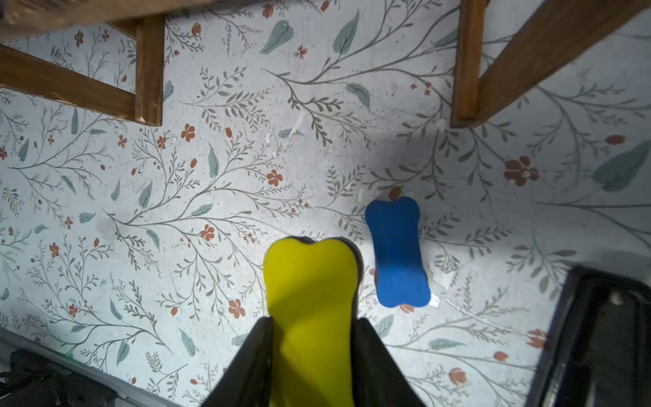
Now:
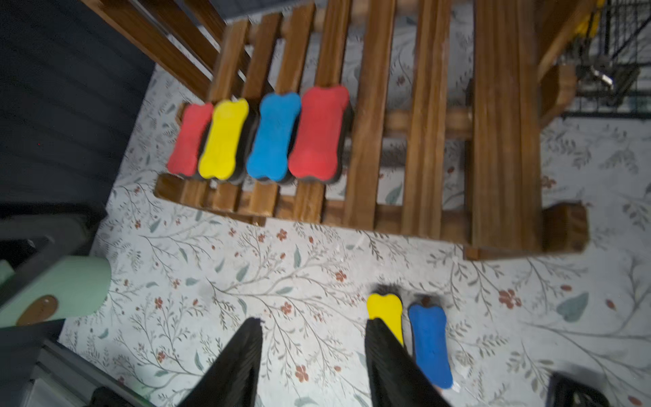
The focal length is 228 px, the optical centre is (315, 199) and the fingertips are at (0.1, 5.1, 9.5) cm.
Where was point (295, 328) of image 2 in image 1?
[221, 256]
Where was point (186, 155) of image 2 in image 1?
out of view
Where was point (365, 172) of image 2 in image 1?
out of view
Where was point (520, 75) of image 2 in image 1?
out of view
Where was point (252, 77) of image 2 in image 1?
out of view
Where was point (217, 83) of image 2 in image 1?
out of view
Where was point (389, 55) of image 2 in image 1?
out of view
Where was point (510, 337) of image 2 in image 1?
[515, 226]
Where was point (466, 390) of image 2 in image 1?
[447, 303]
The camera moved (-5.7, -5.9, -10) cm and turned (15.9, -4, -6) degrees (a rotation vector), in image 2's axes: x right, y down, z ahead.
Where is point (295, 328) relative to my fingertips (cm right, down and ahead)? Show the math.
In image 1: (221, 256)
Lens distortion: small
Without the rotation = (221, 256) rotated by (-15.9, 4, 6) degrees = (221, 317)
Shift in x = 221 - 295 = -74 px
Pixels from centre = 221 - 315 = -94 px
Depth = (focal length · move right - pixels from centre · move ahead) / shift = (228 · (-5.7) - (-94) · (-10)) / (-74) = (-1299.6 - 940) / (-74) = -2239.6 / (-74) = 30.3 cm
Right of the camera ≈ -2.7 cm
Down from the camera ≈ 16.0 cm
Offset = (right, down, depth) - fingertips = (-2.7, 16.0, 30.3) - (0.1, 5.1, 9.5) = (-2.8, 10.9, 20.8) cm
Is that point where the fingertips would close? no
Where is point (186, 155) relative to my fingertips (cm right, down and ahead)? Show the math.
In image 1: out of view, so can't triangulate
Depth ≈ 21.7 cm
Right of the camera ≈ -12.2 cm
Down from the camera ≈ -3.9 cm
Offset = (right, down, depth) - fingertips = (-12.2, -3.9, 21.7) - (0.1, 5.1, 9.5) = (-12.3, -9.0, 12.2) cm
Is that point where the fingertips would close? no
